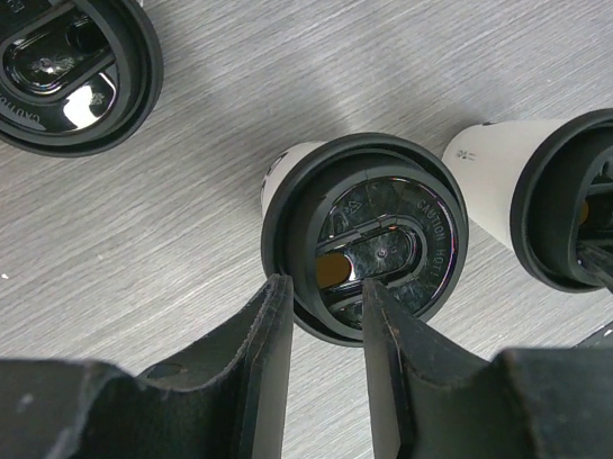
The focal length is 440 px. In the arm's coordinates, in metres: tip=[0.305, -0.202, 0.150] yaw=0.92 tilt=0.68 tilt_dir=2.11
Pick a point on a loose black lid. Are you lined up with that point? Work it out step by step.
Loose black lid: at (59, 54)
Spot straight below the gripper: (319, 275)
Offset right in the picture: about -0.093 m
Offset up in the picture: about 0.080 m
Picture right, in the arm's axes = (cos(yaw), sin(yaw)) = (cos(0.92), sin(0.92)) = (0.606, 0.796)
Picture up, in the arm's axes = (-sin(yaw), cos(yaw)) = (-0.796, 0.606)
Move = offset right * picture right + offset up * picture up = -0.093 * (0.606, 0.796) + 0.080 * (-0.796, 0.606) = (-0.120, -0.026) m
New position = tip + move = (0.305, -0.202) + (-0.120, -0.026) = (0.185, -0.228) m
Length of the move = sqrt((-0.120)^2 + (-0.026)^2) = 0.123 m
Lined up (within 0.02 m)? 0.123 >= 0.02, so no
